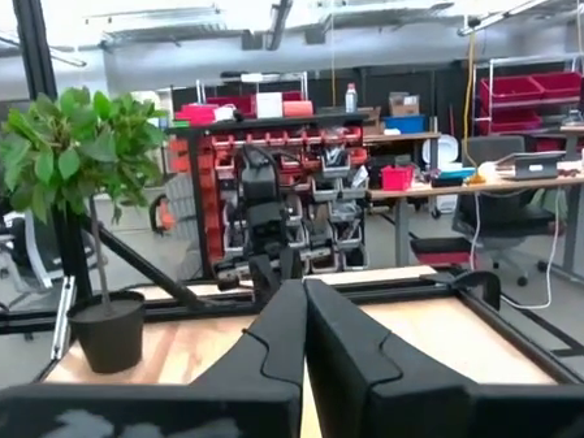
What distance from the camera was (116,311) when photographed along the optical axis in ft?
2.02

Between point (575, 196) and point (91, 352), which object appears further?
point (575, 196)

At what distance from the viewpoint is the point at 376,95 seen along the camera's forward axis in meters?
4.55

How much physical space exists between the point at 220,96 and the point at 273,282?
340.3 centimetres

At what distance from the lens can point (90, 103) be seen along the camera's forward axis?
0.51 meters

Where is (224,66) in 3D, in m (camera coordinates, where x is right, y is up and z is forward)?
(-0.739, 1.646, 4.504)

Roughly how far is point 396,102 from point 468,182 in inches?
89.67

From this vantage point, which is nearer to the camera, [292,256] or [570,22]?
[292,256]

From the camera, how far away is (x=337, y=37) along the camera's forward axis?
14.990 feet

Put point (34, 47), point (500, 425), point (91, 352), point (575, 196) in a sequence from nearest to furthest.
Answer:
point (500, 425) → point (91, 352) → point (34, 47) → point (575, 196)

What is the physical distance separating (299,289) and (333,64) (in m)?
4.82

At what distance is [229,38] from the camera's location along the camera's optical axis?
448.4 cm

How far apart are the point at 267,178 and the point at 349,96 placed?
1966 mm

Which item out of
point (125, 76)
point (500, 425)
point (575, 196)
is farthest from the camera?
point (125, 76)

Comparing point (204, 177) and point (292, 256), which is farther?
point (204, 177)

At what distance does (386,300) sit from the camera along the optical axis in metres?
0.81

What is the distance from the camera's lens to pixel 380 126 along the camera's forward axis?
13.132 feet

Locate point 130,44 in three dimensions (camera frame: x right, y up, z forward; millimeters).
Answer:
(-1732, 1867, 4373)

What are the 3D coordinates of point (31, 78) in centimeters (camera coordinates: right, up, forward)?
(-43.6, 23.5, 66.8)

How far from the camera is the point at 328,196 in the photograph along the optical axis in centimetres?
226.2

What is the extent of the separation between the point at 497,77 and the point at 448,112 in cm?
60.9

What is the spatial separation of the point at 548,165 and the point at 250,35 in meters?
3.26

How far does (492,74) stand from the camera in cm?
456.6
